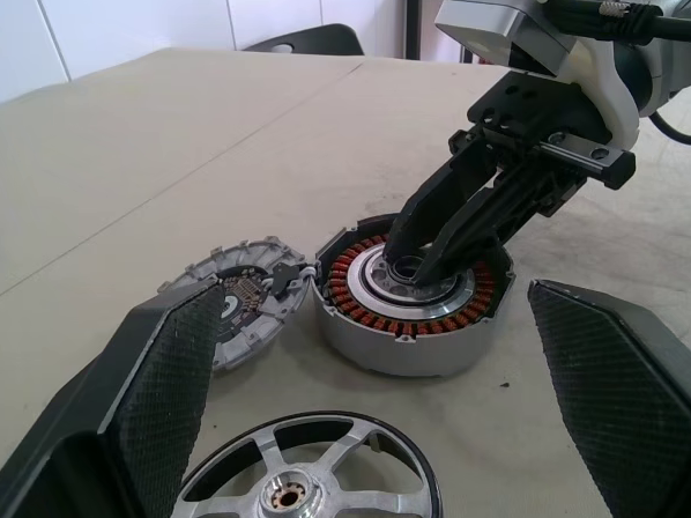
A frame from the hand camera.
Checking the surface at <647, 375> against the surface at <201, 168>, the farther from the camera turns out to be the surface at <201, 168>.
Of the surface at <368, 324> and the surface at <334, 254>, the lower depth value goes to the surface at <368, 324>.
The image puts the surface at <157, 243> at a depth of 11.2 in.
